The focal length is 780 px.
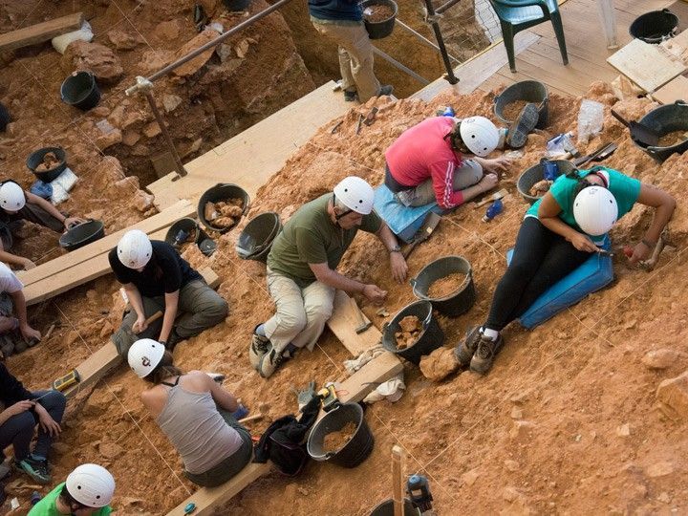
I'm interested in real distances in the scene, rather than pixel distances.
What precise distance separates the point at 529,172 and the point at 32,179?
21.1ft

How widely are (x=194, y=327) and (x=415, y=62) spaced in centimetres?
737

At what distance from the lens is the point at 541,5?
780cm

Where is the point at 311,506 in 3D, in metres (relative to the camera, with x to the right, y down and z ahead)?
(-0.21, 1.66, 5.22)

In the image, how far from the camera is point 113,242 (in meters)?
8.28

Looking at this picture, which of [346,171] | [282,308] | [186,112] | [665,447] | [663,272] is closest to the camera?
[665,447]

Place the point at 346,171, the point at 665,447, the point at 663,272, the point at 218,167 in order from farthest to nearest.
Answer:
the point at 218,167 → the point at 346,171 → the point at 663,272 → the point at 665,447

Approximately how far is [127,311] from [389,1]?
468 cm

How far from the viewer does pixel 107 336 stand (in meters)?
7.46

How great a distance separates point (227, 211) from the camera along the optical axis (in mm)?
8125

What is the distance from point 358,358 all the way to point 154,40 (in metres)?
7.02

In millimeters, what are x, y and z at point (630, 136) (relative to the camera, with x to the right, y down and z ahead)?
(2159, -919, 5902)

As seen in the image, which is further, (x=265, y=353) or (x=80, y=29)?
(x=80, y=29)

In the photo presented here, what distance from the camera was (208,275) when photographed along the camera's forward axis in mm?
7285

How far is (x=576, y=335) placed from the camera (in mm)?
4922

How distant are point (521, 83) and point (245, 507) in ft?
14.3

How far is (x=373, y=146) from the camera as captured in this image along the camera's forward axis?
7496mm

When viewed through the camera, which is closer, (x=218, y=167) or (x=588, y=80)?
(x=588, y=80)

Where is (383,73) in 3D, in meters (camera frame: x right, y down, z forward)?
(0.64, -2.98, 12.59)

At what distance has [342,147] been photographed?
7.90 m

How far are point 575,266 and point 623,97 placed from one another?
2.21 m

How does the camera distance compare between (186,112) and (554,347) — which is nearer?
(554,347)

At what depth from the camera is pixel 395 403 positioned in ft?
18.2
